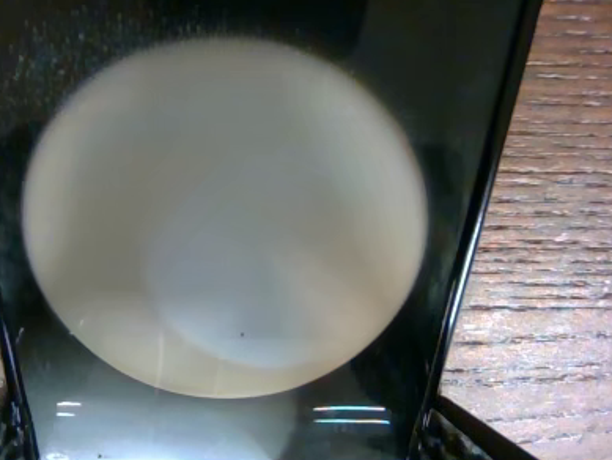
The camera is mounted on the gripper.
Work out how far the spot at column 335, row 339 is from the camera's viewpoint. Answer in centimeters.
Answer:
The depth is 8.2 centimeters.
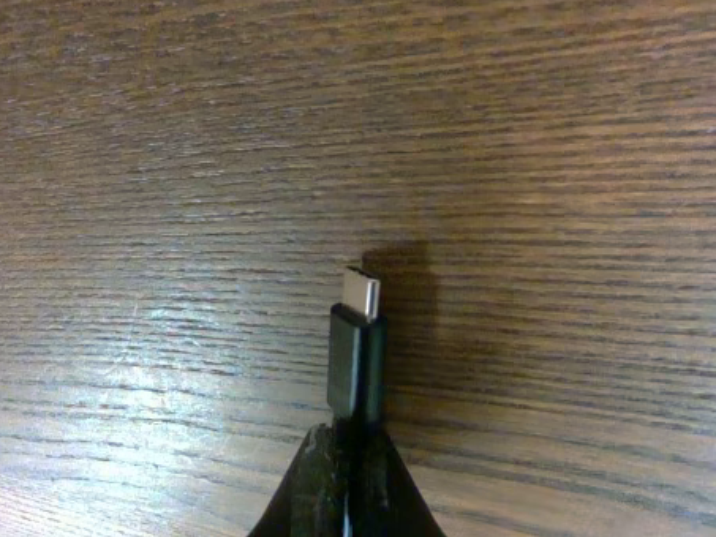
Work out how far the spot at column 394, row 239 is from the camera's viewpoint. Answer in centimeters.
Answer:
The depth is 8.5 centimeters.
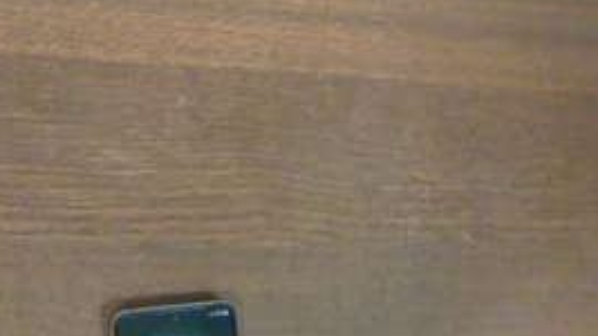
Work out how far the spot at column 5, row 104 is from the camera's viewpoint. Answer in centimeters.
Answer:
The depth is 36.8 centimeters.
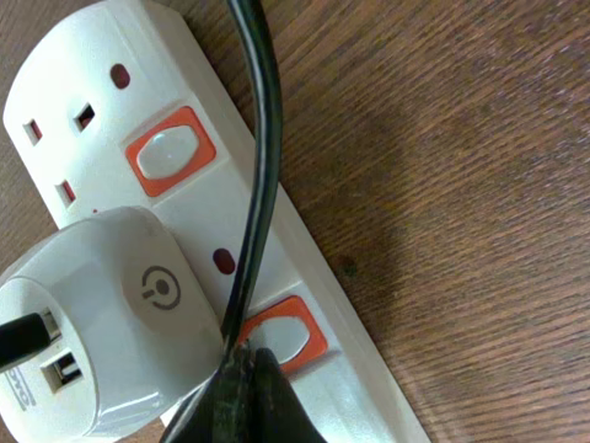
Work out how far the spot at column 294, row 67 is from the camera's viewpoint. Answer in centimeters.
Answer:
The depth is 10.6 centimeters.
